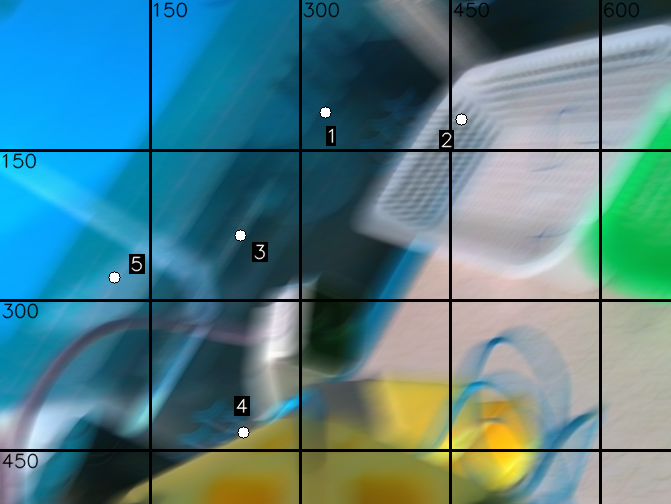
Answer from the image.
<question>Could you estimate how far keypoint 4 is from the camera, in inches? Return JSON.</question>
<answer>{"estimate_in": 28.8}</answer>
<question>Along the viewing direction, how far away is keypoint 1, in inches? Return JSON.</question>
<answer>{"estimate_in": 29.1}</answer>
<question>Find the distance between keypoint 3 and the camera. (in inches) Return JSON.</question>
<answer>{"estimate_in": 27.6}</answer>
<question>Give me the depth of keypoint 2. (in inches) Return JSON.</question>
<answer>{"estimate_in": 28.9}</answer>
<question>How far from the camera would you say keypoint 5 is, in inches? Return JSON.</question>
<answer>{"estimate_in": 25.0}</answer>
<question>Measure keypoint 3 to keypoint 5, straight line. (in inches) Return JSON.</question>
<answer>{"estimate_in": 6.8}</answer>
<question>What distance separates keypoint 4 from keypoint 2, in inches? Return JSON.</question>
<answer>{"estimate_in": 21.5}</answer>
